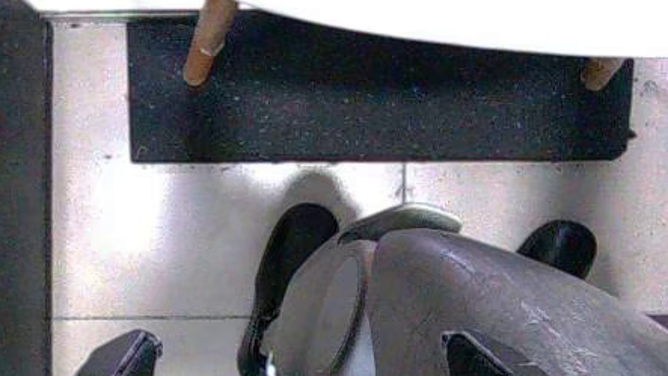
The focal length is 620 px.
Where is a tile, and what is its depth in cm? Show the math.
Pixel: (154, 239)
Endpoints: (53, 170), (401, 170)
Size in pixels = 401 − 53 = 348 px
Physical size ≈ 34.4 cm
Distance = focal length × physical size ÷ size in pixels = 620 × 34.4 ÷ 348 = 61.3 cm
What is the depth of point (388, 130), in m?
0.600
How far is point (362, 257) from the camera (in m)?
0.282
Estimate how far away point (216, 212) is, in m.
0.615
